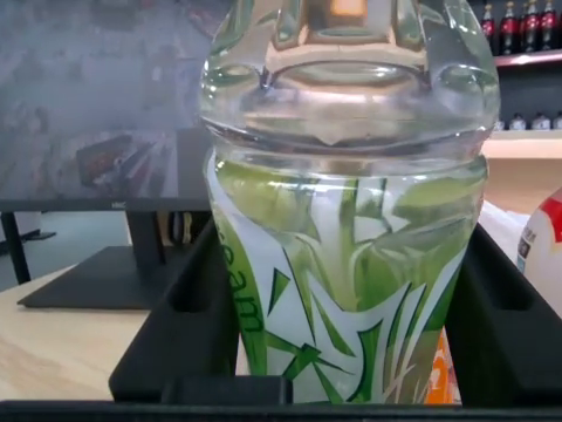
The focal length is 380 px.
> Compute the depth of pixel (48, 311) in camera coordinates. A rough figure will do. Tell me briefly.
About 512 millimetres.
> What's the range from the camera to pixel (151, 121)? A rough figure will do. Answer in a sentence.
Pixel (151, 121) sits about 523 millimetres away.
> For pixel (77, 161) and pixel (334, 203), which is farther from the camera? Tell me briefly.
Pixel (77, 161), I'd say.
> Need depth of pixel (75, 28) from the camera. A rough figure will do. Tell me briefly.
Depth: 531 millimetres.
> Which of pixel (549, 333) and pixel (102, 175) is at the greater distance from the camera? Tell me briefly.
Looks like pixel (102, 175).
